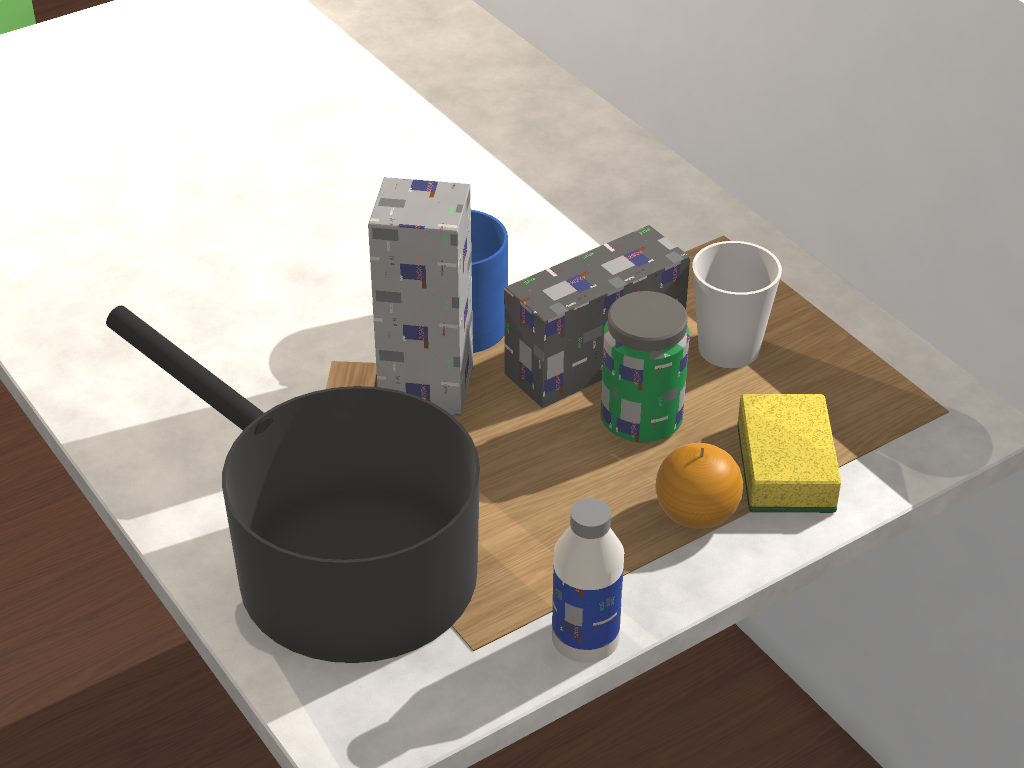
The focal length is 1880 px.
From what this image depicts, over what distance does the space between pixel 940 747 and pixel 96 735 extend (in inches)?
41.63

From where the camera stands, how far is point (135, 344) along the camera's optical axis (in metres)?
1.550

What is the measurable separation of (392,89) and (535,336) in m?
0.561

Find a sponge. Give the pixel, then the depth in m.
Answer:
(788, 453), 1.588 m

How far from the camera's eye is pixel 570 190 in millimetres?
1949

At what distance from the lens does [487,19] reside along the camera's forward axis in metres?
2.218

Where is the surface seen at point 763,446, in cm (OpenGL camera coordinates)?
(21.4, -5.3, -159.5)

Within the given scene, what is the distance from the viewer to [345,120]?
2050 millimetres

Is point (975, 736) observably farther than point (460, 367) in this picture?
Yes

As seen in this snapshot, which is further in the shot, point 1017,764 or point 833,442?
point 1017,764

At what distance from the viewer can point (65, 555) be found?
8.683 ft

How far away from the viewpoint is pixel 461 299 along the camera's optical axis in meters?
1.609

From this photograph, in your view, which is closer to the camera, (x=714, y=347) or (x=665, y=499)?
(x=665, y=499)

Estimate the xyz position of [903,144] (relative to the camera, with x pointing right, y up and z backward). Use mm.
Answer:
(395, 242, -1892)

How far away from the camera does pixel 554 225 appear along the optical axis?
1902 millimetres

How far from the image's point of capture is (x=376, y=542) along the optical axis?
1552 mm

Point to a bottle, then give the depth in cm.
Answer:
[587,585], 140.4 cm

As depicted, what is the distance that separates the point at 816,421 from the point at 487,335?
0.320 metres

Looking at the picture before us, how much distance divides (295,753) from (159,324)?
1.763 ft
